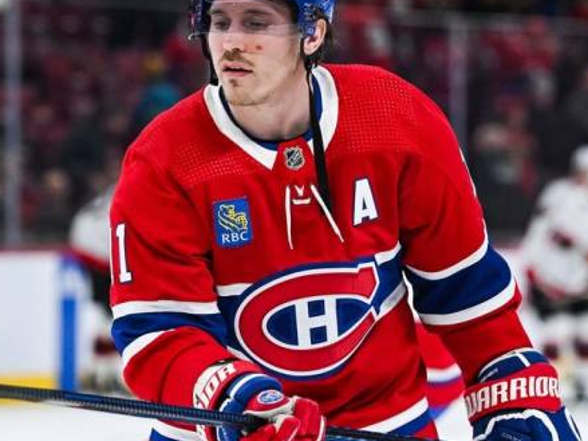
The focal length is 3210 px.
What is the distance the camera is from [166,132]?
13.7ft

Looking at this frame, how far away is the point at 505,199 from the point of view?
17.3m

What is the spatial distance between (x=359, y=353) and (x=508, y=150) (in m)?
13.0

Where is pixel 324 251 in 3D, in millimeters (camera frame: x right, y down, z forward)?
(39, 39, 4106)

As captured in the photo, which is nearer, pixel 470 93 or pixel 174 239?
pixel 174 239

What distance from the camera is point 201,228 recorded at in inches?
161

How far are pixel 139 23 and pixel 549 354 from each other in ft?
8.46

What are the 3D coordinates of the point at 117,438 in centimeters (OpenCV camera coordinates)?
(-70, 87, 1277)

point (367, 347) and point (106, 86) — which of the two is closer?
point (367, 347)

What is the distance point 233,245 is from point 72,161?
1152 cm

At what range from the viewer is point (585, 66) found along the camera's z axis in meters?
17.6

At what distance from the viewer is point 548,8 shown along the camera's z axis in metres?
22.2

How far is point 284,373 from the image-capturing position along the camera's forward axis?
4199mm

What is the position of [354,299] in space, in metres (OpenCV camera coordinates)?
(0.08, 0.10, 4.14)

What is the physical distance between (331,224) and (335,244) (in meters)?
0.03

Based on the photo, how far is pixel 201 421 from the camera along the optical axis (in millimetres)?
3801

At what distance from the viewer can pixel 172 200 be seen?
13.4ft

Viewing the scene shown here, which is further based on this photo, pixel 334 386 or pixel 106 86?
pixel 106 86

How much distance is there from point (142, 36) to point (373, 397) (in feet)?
37.9

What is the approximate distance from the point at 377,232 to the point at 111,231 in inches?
14.0

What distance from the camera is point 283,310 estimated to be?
4.11 metres
